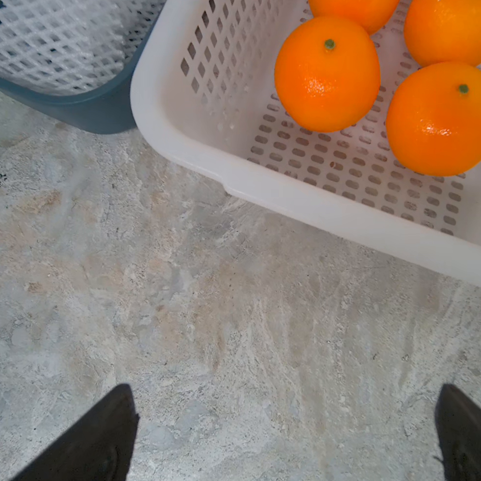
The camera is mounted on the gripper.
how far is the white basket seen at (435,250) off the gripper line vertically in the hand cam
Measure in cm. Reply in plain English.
Just 0.4 cm up.
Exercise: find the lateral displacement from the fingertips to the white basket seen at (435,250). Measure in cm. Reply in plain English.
My estimate is 7.1 cm right.
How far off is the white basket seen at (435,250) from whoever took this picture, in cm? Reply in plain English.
Close to 15.3 cm.
